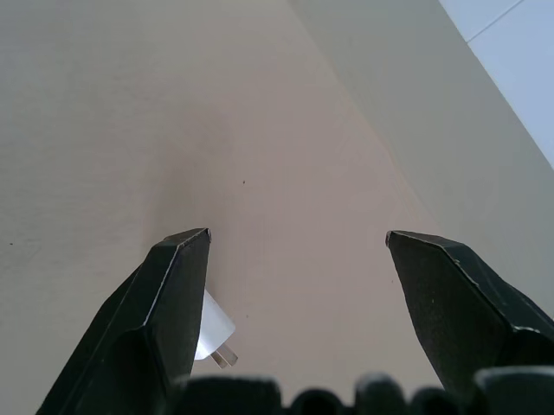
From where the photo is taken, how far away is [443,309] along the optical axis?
7.4 centimetres

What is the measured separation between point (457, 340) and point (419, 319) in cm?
1.5

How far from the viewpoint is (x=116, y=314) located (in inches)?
2.43

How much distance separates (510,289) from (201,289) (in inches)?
2.81

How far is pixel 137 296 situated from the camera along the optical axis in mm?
64

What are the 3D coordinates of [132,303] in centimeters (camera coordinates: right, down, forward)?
(-2.6, 1.8, 6.3)

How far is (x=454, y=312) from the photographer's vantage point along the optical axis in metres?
0.07

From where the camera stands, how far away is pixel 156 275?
6.8 centimetres

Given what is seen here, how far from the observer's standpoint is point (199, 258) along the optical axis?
0.09 m

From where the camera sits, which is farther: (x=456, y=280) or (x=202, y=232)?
(x=202, y=232)

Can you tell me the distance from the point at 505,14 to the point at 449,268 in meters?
0.73

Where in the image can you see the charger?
(214, 331)

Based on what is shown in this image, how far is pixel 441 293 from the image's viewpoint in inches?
2.94

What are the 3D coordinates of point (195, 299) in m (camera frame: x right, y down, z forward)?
(-0.019, 0.023, 0.086)

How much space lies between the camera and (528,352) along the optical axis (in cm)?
5.8

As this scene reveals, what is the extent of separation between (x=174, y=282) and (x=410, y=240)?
6.0cm
